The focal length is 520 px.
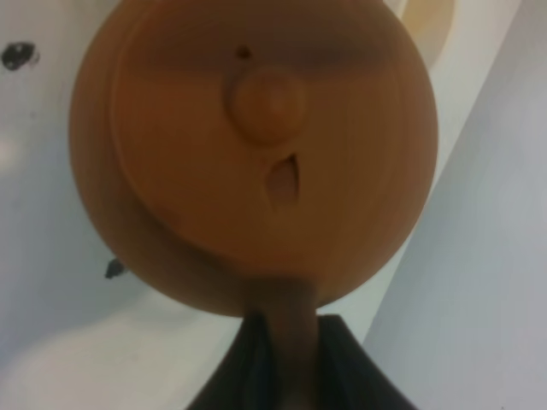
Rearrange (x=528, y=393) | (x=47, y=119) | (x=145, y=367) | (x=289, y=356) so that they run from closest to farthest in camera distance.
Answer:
(x=289, y=356), (x=47, y=119), (x=145, y=367), (x=528, y=393)

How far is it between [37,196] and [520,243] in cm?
37.7

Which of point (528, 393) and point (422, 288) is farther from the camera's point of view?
point (422, 288)

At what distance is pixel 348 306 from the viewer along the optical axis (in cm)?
39.1

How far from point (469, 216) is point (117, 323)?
32.8cm

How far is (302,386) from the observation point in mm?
101

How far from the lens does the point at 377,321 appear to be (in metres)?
0.47

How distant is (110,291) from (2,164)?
72 mm

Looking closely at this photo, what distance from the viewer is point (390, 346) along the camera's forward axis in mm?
477

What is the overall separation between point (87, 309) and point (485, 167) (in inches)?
13.95

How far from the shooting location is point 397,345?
1.559 feet

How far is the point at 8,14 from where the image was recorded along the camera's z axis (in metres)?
0.14

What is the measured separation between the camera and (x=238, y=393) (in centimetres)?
8.4

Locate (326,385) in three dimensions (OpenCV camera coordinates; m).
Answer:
(0.009, 0.033, 0.097)

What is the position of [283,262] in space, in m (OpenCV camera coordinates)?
(0.002, 0.013, 0.122)

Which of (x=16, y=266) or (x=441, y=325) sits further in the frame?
(x=441, y=325)

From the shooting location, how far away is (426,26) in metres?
0.31
